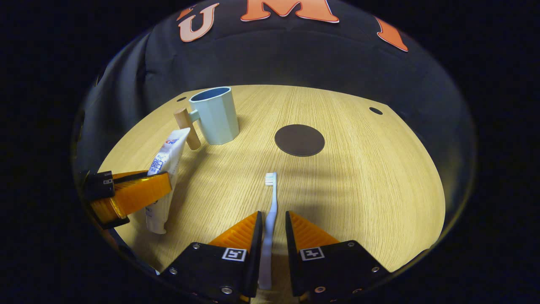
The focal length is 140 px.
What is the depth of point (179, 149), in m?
0.134
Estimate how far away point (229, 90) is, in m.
0.172
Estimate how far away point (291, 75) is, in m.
0.441
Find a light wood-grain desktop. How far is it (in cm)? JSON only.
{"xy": [358, 181], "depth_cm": 16.1}
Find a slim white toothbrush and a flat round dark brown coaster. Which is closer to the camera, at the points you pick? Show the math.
Slim white toothbrush: pixel (271, 211), depth ≈ 13.7 cm
Flat round dark brown coaster: pixel (299, 140), depth ≈ 22.1 cm
Compare the depths: 13.7 < 22.1
Closer: slim white toothbrush
